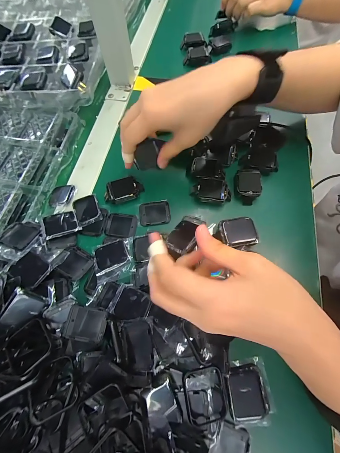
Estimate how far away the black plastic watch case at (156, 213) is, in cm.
27.2
